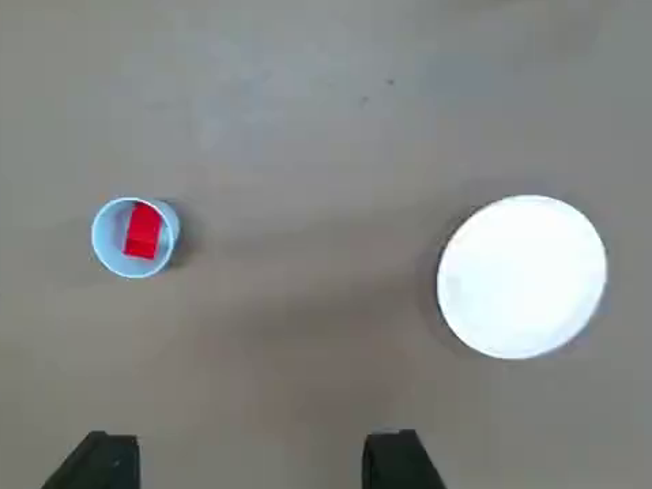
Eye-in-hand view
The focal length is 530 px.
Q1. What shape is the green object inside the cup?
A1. The object is red, not green; it looks blocky.

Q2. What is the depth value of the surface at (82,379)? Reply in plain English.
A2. The depth is 596 mm.

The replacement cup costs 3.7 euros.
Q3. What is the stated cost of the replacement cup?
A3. 3.7 euros.

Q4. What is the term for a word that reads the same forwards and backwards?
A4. Such a word is called a palindrome.

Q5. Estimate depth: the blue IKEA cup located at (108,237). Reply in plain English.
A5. Estimated at 506 mm.

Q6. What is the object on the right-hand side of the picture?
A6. A round white plate.

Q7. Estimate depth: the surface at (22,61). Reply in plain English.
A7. Roughly 528 mm.

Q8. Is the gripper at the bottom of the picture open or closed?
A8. It is open.

